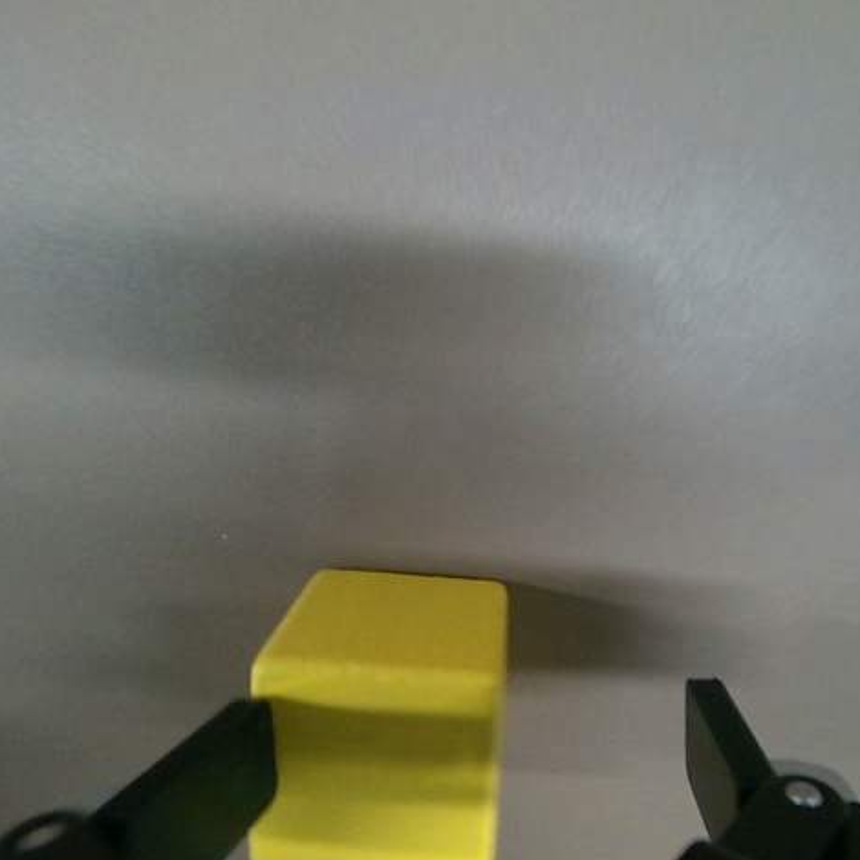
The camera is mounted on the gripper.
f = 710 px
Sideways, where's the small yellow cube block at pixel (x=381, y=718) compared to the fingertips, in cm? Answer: 1.8 cm to the left.
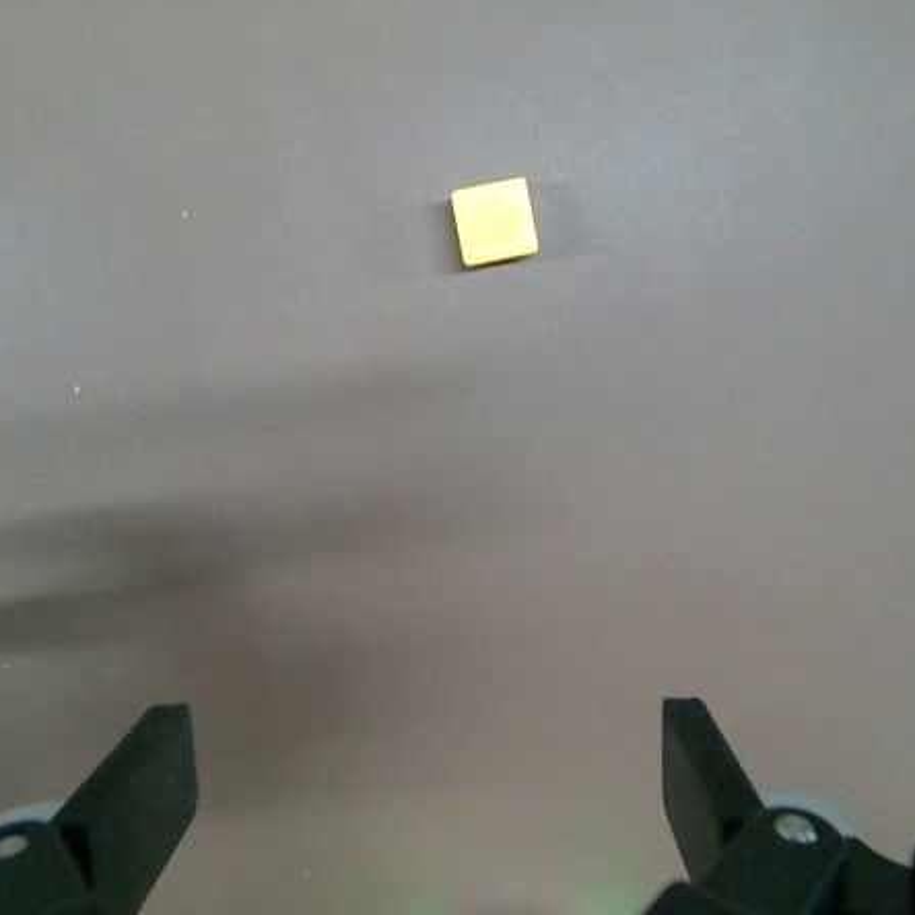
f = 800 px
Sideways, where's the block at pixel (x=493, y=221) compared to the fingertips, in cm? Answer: 2.2 cm to the right.
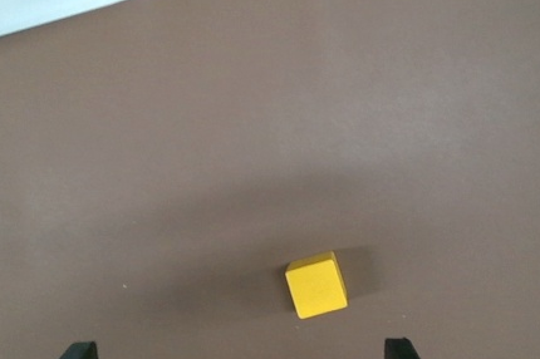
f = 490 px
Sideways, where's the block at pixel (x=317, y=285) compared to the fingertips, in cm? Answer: 5.6 cm to the right.
